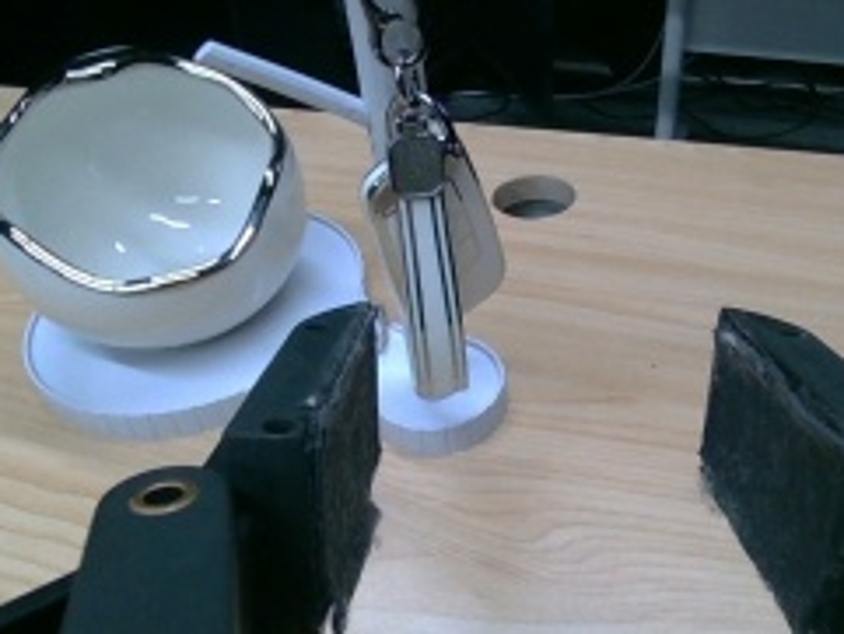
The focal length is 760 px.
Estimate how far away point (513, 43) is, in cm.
187.0
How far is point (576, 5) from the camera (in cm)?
209.9
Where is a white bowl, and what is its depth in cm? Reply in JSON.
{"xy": [141, 183], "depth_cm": 37.4}
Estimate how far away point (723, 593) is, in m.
0.255
